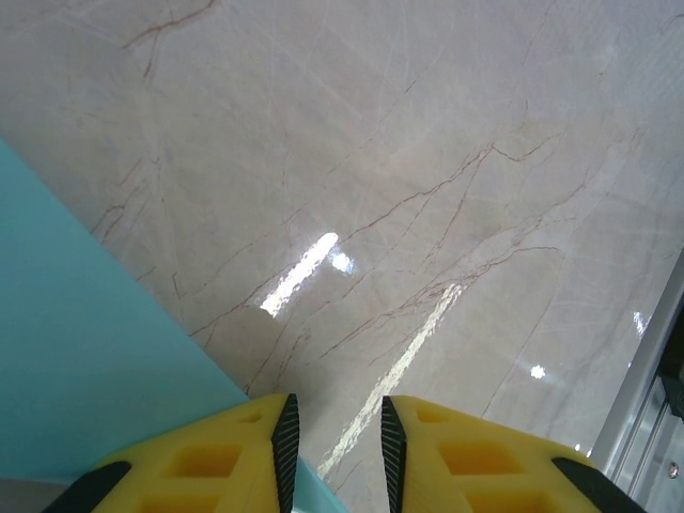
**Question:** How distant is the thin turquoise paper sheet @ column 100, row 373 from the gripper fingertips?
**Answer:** 4.9 centimeters

